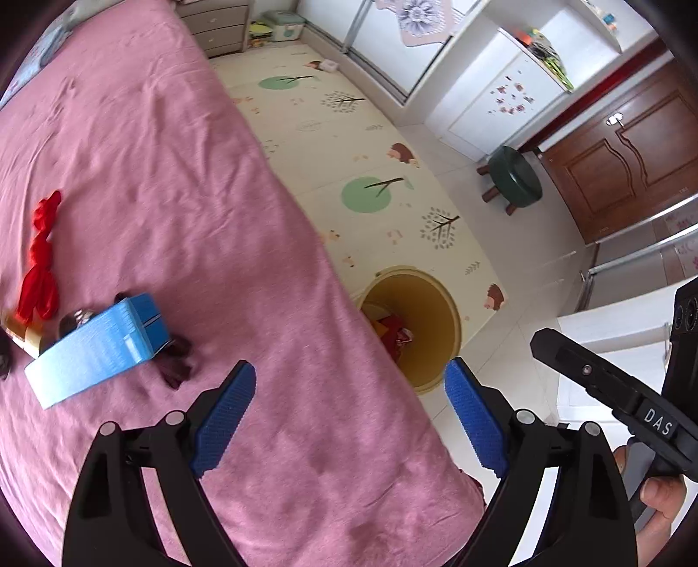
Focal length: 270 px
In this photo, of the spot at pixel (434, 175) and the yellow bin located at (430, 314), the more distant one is the spot at pixel (434, 175).
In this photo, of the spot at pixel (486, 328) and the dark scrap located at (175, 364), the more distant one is the spot at pixel (486, 328).
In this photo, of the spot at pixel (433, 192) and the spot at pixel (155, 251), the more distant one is the spot at pixel (433, 192).
